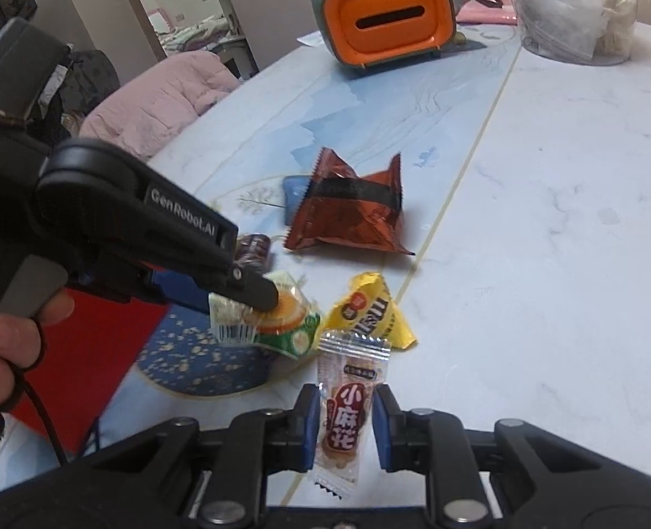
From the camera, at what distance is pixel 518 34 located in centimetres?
56.6

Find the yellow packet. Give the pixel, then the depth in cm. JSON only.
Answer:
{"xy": [372, 314], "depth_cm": 23.1}

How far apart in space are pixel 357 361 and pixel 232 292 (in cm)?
6.9

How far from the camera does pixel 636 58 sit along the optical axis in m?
0.430

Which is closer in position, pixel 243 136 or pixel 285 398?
pixel 285 398

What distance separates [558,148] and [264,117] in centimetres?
38.9

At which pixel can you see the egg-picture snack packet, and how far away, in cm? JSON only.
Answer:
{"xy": [273, 325], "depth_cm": 21.6}

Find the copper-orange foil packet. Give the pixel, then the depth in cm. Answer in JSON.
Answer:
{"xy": [350, 209], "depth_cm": 28.0}

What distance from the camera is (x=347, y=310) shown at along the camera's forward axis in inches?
9.06

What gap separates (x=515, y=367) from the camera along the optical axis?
0.688ft

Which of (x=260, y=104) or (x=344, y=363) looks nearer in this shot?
(x=344, y=363)

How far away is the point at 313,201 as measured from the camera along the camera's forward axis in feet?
1.005

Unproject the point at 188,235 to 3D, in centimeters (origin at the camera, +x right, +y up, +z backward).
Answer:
(-4.8, 1.1, -13.8)

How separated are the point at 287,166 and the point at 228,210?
8.1 centimetres

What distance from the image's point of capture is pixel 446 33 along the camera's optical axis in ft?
1.687

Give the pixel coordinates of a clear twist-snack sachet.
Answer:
[350, 408]

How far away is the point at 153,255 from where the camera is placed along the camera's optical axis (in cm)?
15.0

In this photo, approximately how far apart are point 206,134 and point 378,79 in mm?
264

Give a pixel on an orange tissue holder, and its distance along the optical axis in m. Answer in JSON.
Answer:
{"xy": [388, 22], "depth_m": 0.504}

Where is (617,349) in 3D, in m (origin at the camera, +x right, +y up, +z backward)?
(0.171, -0.047, -0.192)

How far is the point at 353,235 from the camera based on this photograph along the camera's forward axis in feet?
0.928

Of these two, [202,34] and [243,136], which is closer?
[243,136]

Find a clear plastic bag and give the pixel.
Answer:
[570, 0]
